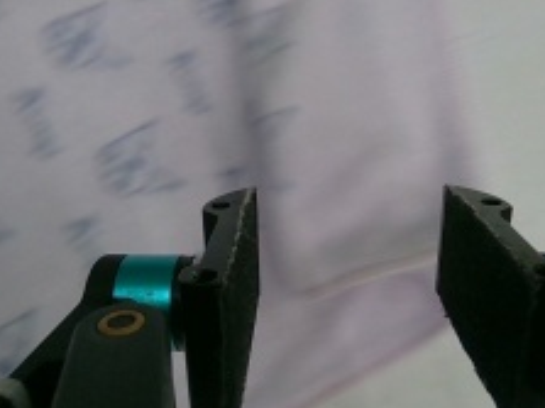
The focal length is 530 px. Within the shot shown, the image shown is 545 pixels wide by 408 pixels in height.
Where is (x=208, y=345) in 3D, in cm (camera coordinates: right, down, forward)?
(-0.9, 2.0, 7.7)

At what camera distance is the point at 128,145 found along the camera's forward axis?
0.650 ft

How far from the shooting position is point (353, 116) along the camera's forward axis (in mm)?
220

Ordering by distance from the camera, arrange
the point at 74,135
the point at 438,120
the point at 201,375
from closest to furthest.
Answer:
the point at 201,375, the point at 74,135, the point at 438,120

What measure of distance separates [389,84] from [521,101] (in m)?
0.063

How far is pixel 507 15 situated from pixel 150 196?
18.3 centimetres

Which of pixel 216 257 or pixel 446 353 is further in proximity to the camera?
pixel 446 353

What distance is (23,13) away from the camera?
202mm

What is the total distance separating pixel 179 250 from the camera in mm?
195

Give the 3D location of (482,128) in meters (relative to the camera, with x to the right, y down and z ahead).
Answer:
(0.092, -0.033, 0.229)

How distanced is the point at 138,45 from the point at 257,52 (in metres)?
0.046

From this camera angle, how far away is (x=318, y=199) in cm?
20.9

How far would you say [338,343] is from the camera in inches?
7.79

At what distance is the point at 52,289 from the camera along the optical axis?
0.607 feet

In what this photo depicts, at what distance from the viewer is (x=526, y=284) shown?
0.241 feet

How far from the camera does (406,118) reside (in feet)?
0.734

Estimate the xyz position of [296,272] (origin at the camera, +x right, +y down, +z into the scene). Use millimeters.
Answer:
(9, 26, 201)

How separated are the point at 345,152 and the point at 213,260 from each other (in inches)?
5.59

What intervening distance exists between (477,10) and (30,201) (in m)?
0.207

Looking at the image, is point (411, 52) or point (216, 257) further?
point (411, 52)

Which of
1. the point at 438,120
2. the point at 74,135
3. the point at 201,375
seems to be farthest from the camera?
the point at 438,120

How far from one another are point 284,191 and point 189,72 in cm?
5.9
